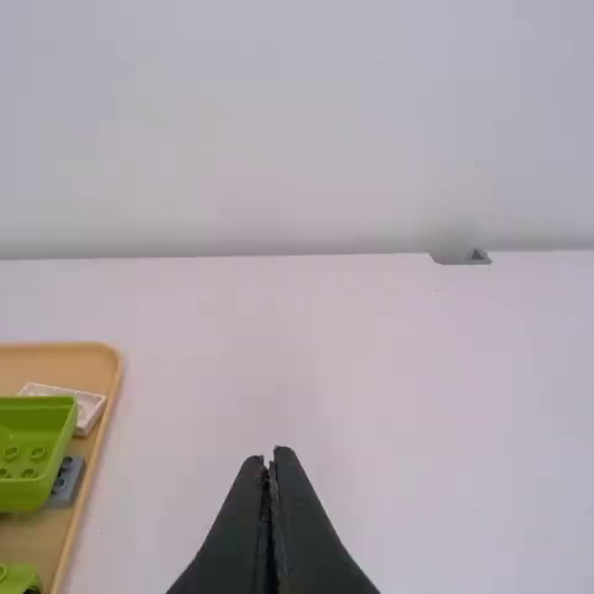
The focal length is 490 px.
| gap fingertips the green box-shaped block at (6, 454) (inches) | 9.9 |
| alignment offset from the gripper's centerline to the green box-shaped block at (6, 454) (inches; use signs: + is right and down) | [-6.1, 5.3] |
